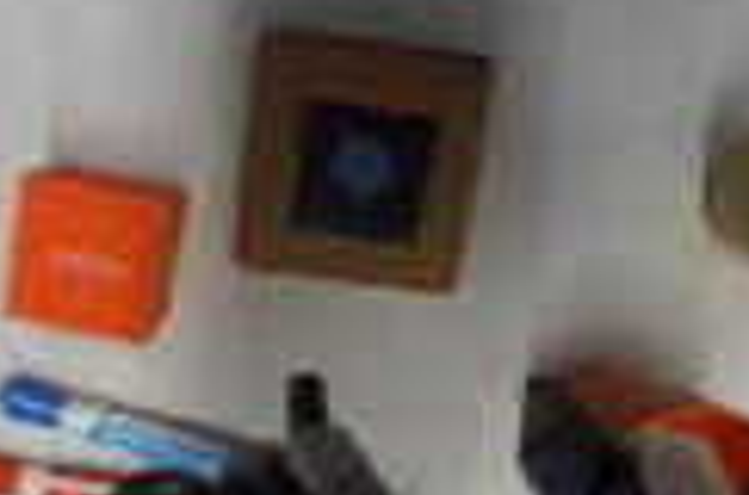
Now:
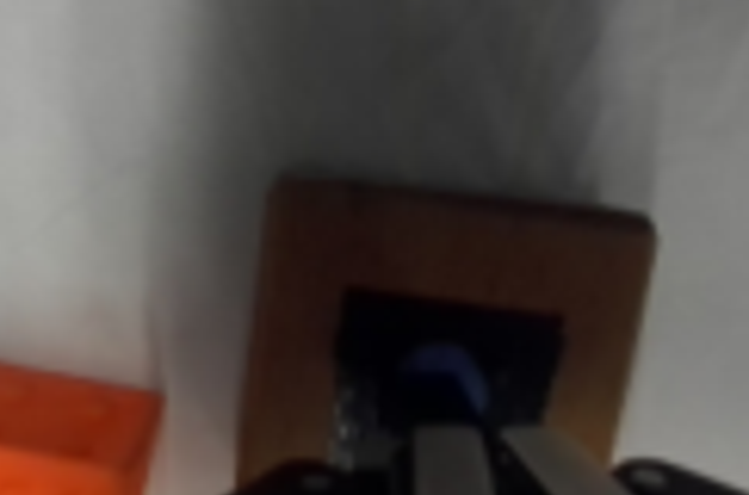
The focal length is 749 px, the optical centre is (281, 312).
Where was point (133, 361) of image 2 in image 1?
[168, 168]
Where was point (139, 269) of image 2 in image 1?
[173, 103]
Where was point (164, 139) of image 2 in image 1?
[191, 14]
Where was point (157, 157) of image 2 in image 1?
[187, 27]
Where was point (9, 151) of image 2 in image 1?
[90, 21]
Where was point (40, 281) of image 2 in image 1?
[107, 110]
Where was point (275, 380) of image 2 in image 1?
[261, 158]
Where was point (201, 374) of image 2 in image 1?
[213, 176]
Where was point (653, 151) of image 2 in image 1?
[510, 28]
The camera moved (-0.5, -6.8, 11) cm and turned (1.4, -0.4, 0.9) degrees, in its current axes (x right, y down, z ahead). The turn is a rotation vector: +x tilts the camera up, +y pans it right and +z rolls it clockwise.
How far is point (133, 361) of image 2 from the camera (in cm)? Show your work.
Same point in image 1: (168, 168)
Lens distortion: small
Corrected for the turn = (168, 168) rotated by (-1.4, 0.4, -0.9) degrees = (172, 189)
Disparity in y = 189 - 361 = -172 px
Pixels from centre = 189 - 312 = -123 px
Depth = (focal length * move down - pixels from centre * move ahead) / disparity = (749 * (-6.8) - (-123) * 11) / (-172) = (-5093.2 - (-1353)) / (-172) = -3740.2 / (-172) = 21.7 cm
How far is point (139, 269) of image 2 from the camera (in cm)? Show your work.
Same point in image 1: (173, 103)
Lens distortion: small
Corrected for the turn = (173, 103) rotated by (-1.4, 0.4, -0.9) degrees = (176, 124)
Disparity in y = 124 - 269 = -145 px
Pixels from centre = 124 - 312 = -188 px
Depth = (focal length * move down - pixels from centre * move ahead) / disparity = (749 * (-6.8) - (-188) * 11) / (-145) = (-5093.2 - (-2068)) / (-145) = -3025.2 / (-145) = 20.9 cm
